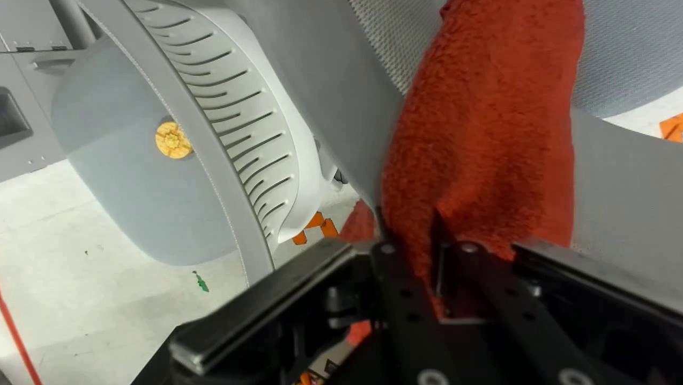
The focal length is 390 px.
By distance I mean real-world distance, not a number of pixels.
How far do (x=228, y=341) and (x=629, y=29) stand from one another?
612 mm

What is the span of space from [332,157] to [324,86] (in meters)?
0.030

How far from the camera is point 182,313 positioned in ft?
4.954

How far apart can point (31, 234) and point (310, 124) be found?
1.768 metres

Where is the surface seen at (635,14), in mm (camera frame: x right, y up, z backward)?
(364, 221, -488)

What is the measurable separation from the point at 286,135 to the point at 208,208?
263mm

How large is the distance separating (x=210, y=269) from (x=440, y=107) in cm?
140.0

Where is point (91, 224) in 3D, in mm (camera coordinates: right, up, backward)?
(-908, -117, -1431)

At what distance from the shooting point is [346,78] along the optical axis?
0.565 feet

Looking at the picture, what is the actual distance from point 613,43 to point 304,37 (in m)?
0.516

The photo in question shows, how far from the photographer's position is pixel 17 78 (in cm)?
86.5

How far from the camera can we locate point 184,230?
0.829 m

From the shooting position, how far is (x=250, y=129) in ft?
1.938

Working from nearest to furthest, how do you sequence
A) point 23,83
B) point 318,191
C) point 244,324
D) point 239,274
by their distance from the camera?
point 244,324 < point 318,191 < point 23,83 < point 239,274

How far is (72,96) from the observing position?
2.509ft

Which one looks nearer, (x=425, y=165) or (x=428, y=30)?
(x=425, y=165)

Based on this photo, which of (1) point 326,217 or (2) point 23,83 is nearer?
(2) point 23,83

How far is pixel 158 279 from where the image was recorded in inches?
57.90

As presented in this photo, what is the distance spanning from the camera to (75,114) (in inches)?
30.65

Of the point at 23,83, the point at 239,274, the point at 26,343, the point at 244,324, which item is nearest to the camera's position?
the point at 244,324

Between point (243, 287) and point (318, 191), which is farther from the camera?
point (243, 287)

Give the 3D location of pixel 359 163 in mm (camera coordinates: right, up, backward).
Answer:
(8, 13, -170)

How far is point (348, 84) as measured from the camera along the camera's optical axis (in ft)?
0.566
